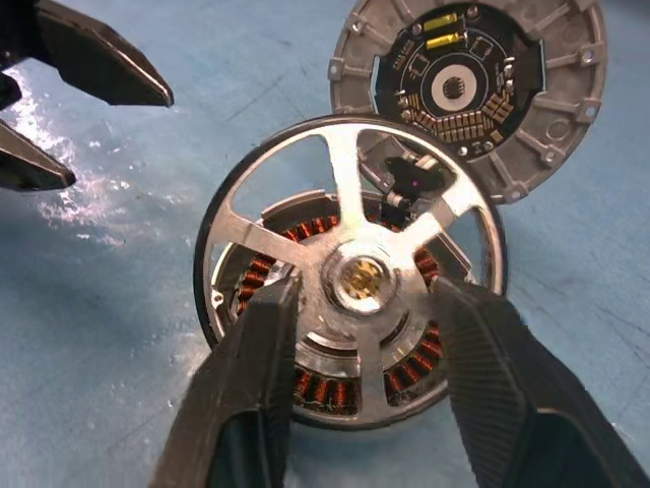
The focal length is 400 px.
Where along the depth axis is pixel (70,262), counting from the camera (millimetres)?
176
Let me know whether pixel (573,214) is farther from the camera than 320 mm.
no
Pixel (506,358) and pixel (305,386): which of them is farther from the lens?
pixel (305,386)
